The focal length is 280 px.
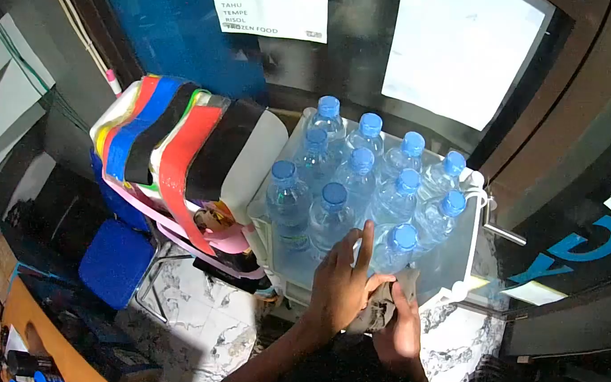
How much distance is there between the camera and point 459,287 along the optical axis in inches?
12.51

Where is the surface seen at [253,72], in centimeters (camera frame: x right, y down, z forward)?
(-18.1, -43.5, 92.1)

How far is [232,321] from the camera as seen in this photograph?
52.46 inches

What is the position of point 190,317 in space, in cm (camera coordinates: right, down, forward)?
(-65.0, 70.9, 133.9)

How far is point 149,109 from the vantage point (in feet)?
1.38

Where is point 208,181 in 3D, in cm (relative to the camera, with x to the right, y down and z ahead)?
(-13.0, -1.4, 35.2)

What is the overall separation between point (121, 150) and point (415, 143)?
1.472 feet

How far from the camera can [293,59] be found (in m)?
1.95

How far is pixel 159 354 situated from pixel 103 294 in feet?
1.53

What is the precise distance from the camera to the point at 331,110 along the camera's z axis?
1.265 ft

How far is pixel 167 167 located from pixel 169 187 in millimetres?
30

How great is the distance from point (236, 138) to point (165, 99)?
18.5cm

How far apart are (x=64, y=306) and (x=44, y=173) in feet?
5.48

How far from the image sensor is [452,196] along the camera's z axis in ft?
1.03

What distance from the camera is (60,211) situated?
1.65 meters

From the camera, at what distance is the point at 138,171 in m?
0.38

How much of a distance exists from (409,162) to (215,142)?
287 millimetres

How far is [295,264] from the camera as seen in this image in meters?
0.47
